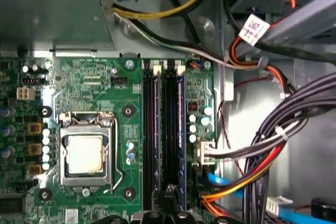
the processor socket seen at x=85, y=154 span across: 3 centimeters
